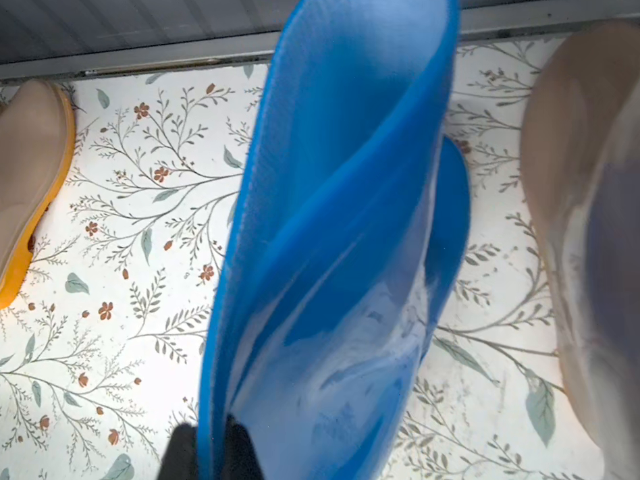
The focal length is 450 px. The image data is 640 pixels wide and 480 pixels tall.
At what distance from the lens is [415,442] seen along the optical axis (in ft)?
1.12

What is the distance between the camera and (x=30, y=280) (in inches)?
16.71

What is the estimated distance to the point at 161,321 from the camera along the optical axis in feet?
1.28

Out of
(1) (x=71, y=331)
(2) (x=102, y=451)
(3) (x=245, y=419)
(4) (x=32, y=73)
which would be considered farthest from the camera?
(4) (x=32, y=73)

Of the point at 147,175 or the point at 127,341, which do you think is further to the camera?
the point at 147,175

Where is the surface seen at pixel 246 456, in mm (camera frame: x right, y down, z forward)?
(-13, 34, 81)

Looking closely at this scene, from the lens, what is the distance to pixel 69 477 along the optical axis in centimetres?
37.6

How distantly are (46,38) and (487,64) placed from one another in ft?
1.54

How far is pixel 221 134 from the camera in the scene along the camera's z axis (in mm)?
417

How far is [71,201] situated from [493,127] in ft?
1.29

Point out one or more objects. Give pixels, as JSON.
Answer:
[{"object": "bright blue boot", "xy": [331, 216]}]

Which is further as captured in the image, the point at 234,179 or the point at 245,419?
the point at 234,179

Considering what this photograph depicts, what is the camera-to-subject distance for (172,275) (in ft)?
1.30

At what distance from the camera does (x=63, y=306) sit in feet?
1.35

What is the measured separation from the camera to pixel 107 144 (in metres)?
0.44

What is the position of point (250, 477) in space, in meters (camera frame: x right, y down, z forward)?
(-0.012, 0.036, 0.077)

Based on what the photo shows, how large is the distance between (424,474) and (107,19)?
476 mm

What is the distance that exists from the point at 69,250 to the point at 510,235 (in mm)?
387
